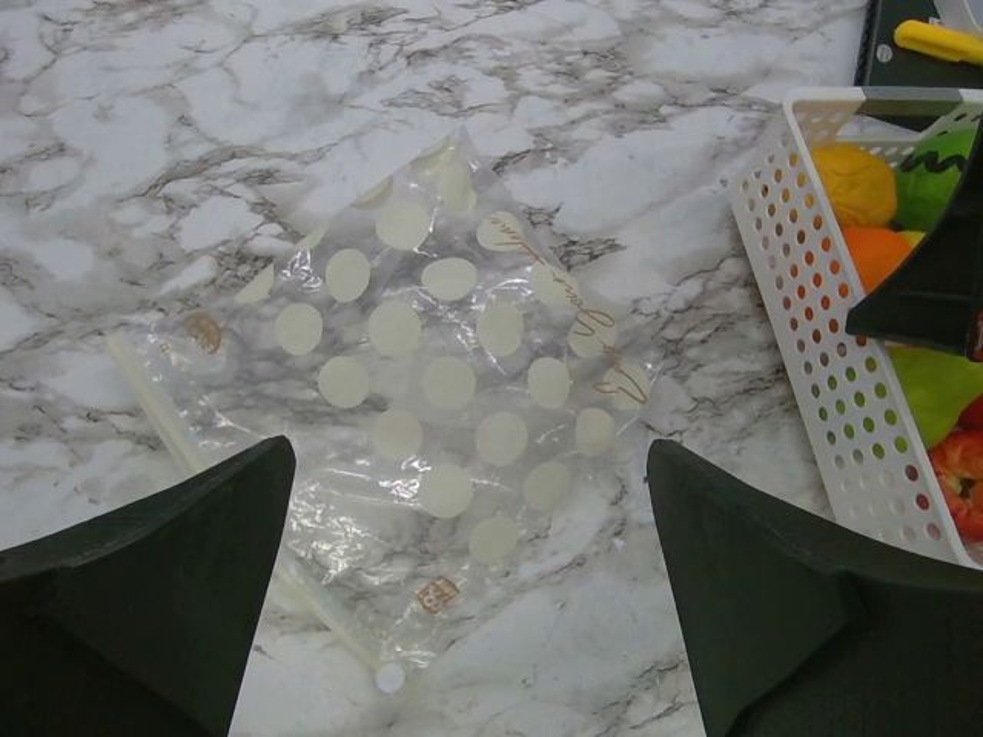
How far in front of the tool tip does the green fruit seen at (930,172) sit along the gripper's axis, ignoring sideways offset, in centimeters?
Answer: 27.4
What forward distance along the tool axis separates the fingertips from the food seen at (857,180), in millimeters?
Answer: 260
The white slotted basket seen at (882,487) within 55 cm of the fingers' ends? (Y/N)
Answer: Y.
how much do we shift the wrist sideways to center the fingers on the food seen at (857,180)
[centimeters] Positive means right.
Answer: +23.9
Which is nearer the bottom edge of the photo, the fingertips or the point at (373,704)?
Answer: The point at (373,704).
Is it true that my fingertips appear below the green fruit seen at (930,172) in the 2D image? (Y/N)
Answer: Y.
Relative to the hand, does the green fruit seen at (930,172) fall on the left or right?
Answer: right
